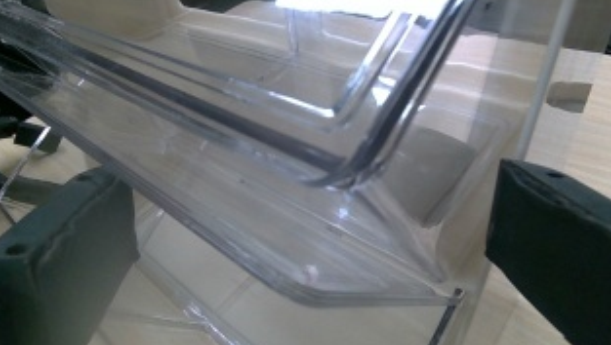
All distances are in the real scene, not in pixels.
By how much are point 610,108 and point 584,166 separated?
0.273 feet

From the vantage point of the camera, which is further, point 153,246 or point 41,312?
point 153,246

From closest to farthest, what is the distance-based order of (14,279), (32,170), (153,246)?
(14,279) → (153,246) → (32,170)

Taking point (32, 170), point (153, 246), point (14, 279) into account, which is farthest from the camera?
point (32, 170)

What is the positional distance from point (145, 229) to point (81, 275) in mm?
273

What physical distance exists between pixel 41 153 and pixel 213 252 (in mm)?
249

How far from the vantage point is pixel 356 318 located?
0.841 feet

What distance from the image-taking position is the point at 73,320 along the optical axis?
0.07 meters

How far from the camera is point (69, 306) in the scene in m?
0.07

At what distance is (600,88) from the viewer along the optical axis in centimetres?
39.2

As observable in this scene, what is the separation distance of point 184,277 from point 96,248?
0.23 metres

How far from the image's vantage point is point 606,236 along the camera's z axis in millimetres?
72

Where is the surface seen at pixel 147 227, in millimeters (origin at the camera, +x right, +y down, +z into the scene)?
(-126, 43, 332)

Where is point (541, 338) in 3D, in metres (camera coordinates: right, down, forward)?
(0.125, 0.088, 0.238)

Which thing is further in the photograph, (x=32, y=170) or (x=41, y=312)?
(x=32, y=170)

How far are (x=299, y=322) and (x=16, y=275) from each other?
21.6cm

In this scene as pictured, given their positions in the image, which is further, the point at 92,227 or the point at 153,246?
the point at 153,246

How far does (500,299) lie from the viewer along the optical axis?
255mm

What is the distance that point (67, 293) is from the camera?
0.224ft

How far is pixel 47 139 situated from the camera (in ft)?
1.37

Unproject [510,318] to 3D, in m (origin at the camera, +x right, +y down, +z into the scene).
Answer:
(0.113, 0.081, 0.247)

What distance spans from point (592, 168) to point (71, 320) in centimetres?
35.3

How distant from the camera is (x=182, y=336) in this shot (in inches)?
10.29
